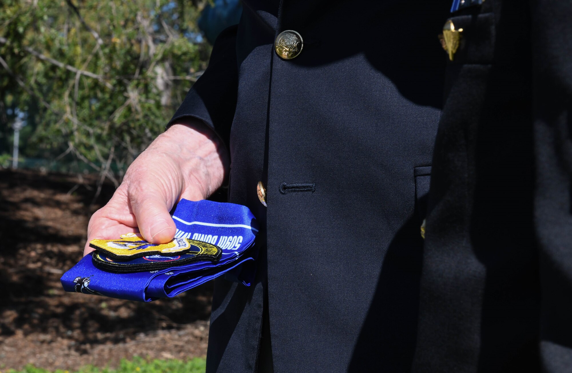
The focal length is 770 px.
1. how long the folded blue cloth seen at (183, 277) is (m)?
0.135 metres
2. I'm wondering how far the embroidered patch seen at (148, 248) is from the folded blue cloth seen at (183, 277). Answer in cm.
3.2 centimetres
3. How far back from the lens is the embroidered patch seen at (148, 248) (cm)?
51.3 centimetres
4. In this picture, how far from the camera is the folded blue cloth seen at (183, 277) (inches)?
19.8 inches
